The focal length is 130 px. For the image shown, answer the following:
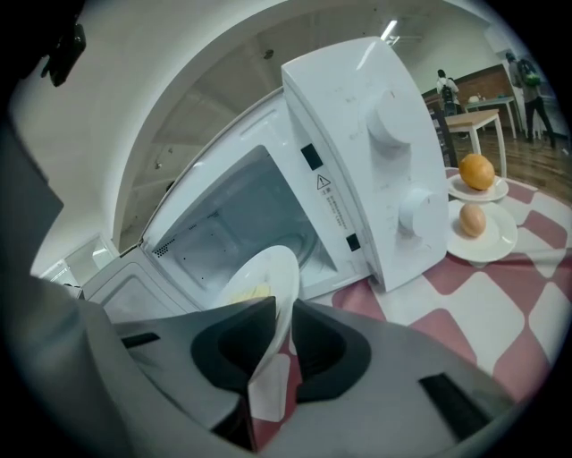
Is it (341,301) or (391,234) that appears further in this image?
(341,301)

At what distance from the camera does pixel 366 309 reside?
12.7 cm

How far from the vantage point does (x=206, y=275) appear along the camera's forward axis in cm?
29.8

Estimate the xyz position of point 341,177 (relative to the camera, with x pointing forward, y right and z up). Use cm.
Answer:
(9.6, 4.3, 3.9)

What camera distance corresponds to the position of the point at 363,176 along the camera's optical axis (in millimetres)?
83

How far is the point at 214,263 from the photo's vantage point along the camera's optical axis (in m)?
0.34

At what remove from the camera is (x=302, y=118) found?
0.09 m

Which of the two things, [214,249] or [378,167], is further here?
[214,249]

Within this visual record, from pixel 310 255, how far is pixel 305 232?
105mm

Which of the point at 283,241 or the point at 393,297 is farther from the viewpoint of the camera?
the point at 283,241

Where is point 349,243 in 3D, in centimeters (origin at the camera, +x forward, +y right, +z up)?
(14.0, 7.0, -1.7)

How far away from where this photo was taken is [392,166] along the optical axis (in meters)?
0.07

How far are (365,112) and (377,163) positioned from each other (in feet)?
0.12

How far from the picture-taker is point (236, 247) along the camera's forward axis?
0.43 meters

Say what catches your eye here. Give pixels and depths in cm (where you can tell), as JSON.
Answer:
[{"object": "orange", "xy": [478, 171]}, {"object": "egg", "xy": [473, 219]}, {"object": "plate", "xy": [269, 273]}, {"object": "microwave", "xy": [375, 153], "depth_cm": 7.4}, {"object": "saucer", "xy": [487, 237]}]

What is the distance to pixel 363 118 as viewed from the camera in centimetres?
6.6

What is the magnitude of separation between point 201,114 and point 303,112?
3.47m

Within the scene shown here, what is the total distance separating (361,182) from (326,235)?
0.224 feet
